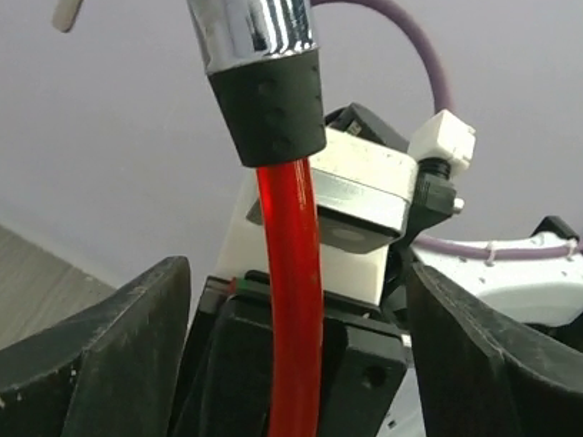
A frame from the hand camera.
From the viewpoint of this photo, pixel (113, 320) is 9.8 centimeters away.
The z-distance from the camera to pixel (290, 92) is 11.2 centimeters.
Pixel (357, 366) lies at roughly 17.3 centimeters from the camera.
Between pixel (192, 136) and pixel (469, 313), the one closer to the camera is pixel (469, 313).
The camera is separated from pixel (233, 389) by 16.9 centimeters.
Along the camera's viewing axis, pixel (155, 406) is 11.0 centimeters out.
